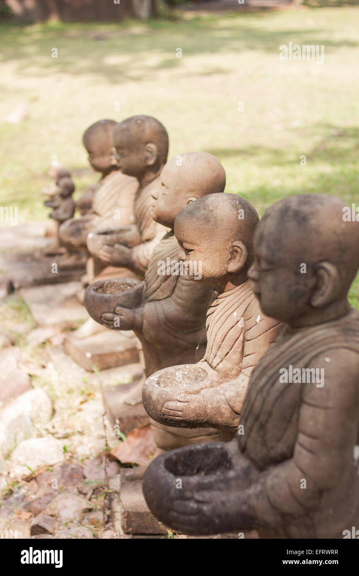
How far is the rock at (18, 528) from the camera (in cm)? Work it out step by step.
Edge pixels: (4, 532), (29, 532)
Actual size ≈ 13.2 cm
Size in the image = 29 − 4 = 25 px
Focal length ≈ 610 px
Depth = focal length × actual size / size in the image = 610 × 13.2 / 25 = 322.1 cm
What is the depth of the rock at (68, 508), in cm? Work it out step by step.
Edge pixels: (46, 508), (84, 508)
Actual size ≈ 20.2 cm
Size in the image = 84 − 46 = 38 px
Depth = focal length × actual size / size in the image = 610 × 20.2 / 38 = 324.3 cm
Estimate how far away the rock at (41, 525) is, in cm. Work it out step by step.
Edge pixels: (30, 525), (57, 525)
Actual size ≈ 13.4 cm
Size in the image = 57 − 30 = 27 px
Depth = focal length × actual size / size in the image = 610 × 13.4 / 27 = 302.7 cm
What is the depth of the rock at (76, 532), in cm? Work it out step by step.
Edge pixels: (53, 536), (94, 536)
Actual size ≈ 20.2 cm
Size in the image = 94 − 53 = 41 px
Depth = focal length × actual size / size in the image = 610 × 20.2 / 41 = 300.5 cm
